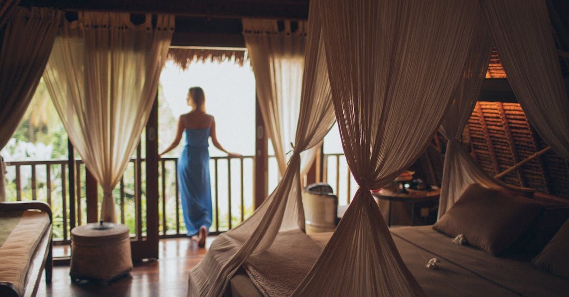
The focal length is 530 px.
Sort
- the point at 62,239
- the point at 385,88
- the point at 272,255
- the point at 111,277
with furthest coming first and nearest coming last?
the point at 62,239
the point at 111,277
the point at 272,255
the point at 385,88

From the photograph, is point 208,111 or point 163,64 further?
point 208,111

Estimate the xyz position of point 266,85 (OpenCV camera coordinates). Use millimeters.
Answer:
(-161, -552, 4641)

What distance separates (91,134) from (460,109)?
2.86m

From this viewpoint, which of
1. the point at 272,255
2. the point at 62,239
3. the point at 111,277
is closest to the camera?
the point at 272,255

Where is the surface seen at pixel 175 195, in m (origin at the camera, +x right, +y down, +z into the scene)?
(-1.13, 0.49, 5.45)

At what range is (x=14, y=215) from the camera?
12.8 feet

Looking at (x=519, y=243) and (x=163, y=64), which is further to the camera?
(x=163, y=64)

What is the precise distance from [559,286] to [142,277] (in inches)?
116

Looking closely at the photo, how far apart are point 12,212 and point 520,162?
389cm

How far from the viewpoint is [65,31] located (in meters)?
4.12

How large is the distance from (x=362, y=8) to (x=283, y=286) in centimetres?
141

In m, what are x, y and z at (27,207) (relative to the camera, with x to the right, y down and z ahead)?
(-1.96, 0.45, 4.01)

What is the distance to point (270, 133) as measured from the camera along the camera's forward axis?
4.69 m

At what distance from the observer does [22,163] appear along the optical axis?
4.48 m

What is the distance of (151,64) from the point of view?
4.32 m

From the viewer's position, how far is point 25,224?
3645 mm

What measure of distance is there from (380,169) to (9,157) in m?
3.33

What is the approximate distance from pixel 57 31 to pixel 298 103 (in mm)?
2055

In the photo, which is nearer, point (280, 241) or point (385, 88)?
point (385, 88)

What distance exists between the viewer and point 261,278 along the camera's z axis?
2.78 metres

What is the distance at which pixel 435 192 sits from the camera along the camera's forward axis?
179 inches

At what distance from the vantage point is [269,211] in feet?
10.1
